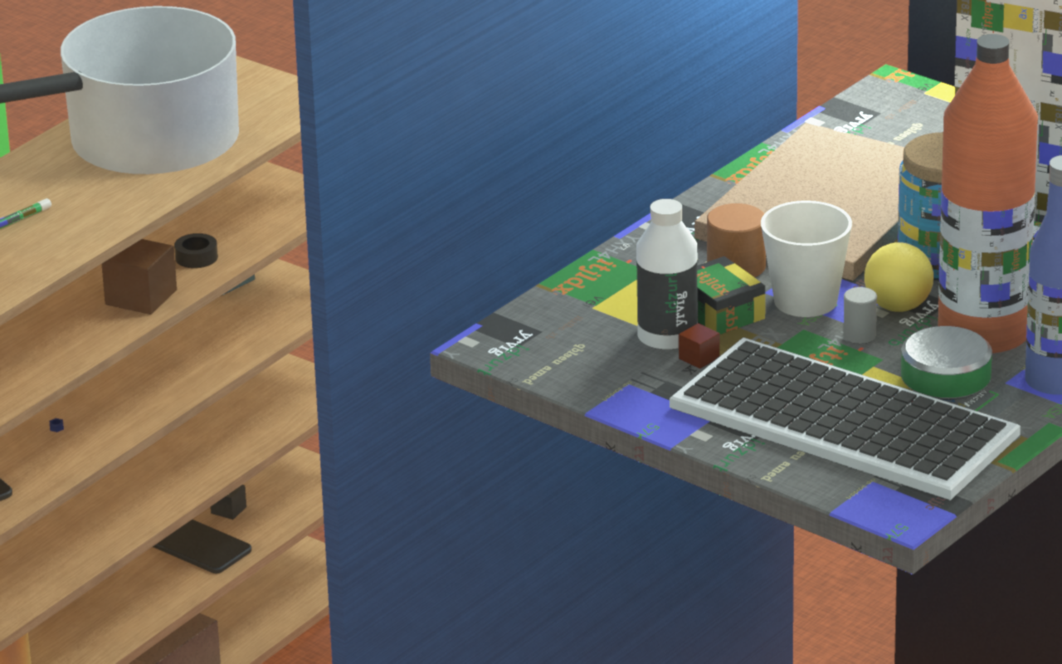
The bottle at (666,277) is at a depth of 4.1 metres.
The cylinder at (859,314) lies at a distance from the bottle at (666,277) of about 0.2 metres.
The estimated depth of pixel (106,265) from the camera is 4.9 metres.
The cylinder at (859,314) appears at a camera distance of 4.1 metres.
